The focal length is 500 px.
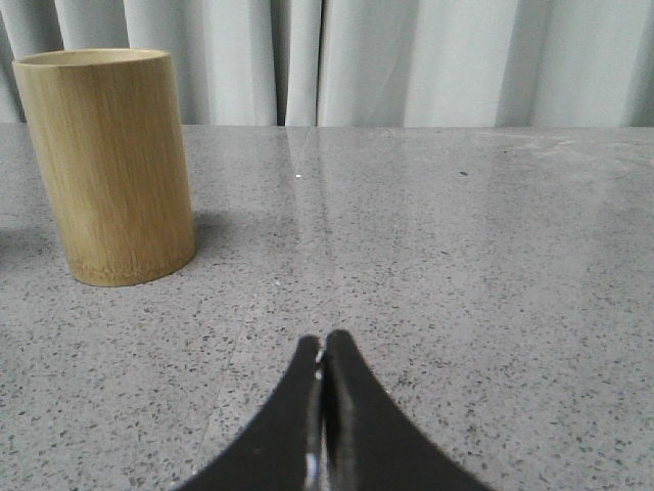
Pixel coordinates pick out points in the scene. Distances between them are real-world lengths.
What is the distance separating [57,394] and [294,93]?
0.510 meters

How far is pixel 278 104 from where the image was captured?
688mm

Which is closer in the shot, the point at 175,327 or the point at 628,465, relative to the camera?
the point at 628,465

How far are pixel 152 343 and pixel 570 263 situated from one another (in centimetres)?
26.0

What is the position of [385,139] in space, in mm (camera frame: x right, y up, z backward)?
(75, 113, -609)

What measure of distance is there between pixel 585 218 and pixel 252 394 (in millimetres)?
301

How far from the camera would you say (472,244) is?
35.5cm

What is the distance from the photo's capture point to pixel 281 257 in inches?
13.36

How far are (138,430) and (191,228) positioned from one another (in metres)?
0.154

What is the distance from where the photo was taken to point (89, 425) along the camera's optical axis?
209 mm

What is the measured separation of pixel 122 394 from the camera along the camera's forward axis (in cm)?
22.5

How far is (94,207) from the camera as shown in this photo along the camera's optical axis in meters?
0.278

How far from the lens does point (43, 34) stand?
665 mm

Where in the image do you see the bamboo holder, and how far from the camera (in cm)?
(107,165), 27.0 cm

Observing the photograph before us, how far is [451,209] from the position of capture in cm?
41.3

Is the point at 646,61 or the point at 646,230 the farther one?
the point at 646,61

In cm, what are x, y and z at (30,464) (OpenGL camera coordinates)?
(-11.1, -8.7, -19.1)

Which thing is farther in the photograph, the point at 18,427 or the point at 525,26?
the point at 525,26
